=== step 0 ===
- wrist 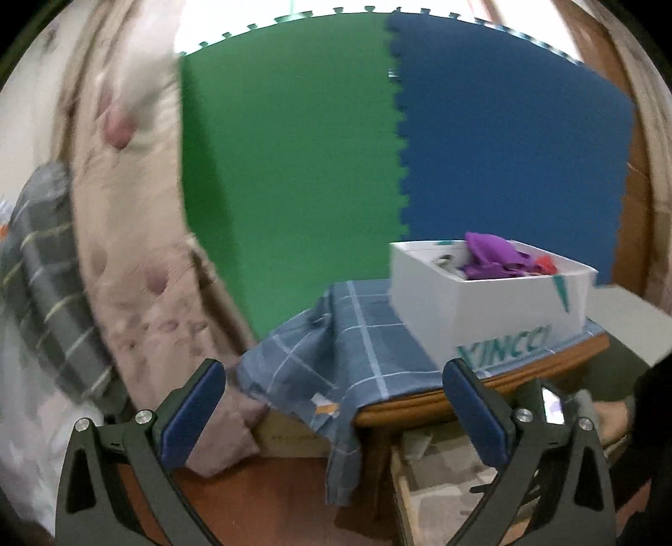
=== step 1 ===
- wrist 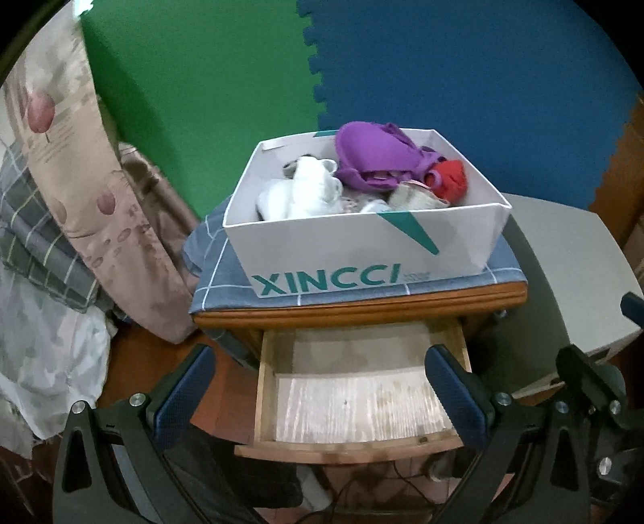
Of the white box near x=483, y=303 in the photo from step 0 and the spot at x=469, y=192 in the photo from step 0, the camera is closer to the white box near x=483, y=303 in the photo from step 0.
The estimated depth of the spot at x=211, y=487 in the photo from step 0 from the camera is 49.0 centimetres.
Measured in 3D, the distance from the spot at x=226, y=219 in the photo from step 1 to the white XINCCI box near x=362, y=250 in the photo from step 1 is 13.4 centimetres.
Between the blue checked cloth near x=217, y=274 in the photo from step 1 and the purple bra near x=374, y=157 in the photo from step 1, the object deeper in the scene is the blue checked cloth.
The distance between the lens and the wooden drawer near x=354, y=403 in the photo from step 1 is 40.3 centimetres.
